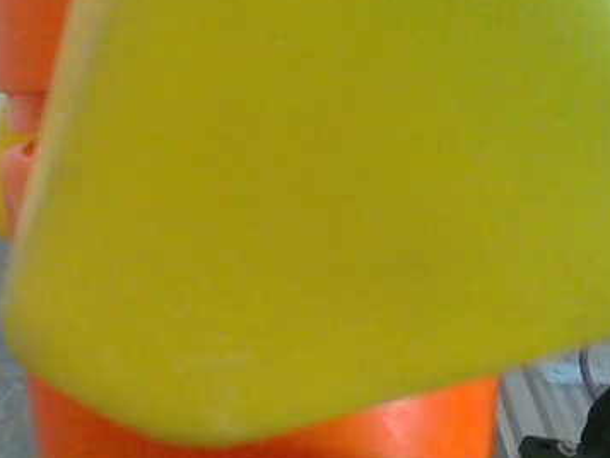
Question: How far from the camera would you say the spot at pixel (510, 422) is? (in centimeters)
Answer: 54.6

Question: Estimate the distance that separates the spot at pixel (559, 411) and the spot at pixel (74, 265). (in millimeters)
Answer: 588

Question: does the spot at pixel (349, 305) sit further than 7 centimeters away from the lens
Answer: no

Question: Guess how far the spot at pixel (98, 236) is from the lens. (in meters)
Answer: 0.047

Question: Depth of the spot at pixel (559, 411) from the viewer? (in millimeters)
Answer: 567

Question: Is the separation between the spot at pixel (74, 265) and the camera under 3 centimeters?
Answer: no

